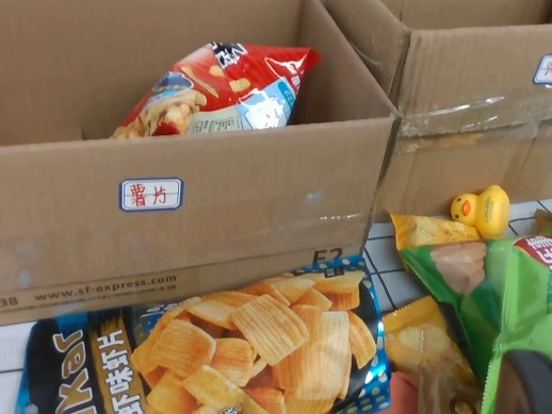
Is the point at 177,52 less than 20 centimetres out from the lens? Answer yes or no.
no

Which one is closer up, the point at 441,239 or the Vixar bag at 226,373?
the Vixar bag at 226,373

Tell me the distance from the camera to the point at 214,194.
42.3 centimetres

For this image, determine the depth of the point at 509,367.
10.5 centimetres

Which one is deeper in the image, the point at 411,300 or the point at 335,329?
the point at 411,300

What is the distance between the Vixar bag at 226,373 and the point at 441,239, measured point to point?
24.4 centimetres

Depth reading at the point at 265,203?
44.2 centimetres

Could you work out the distance between the point at 335,329 and the point at 265,203?
10.9 centimetres

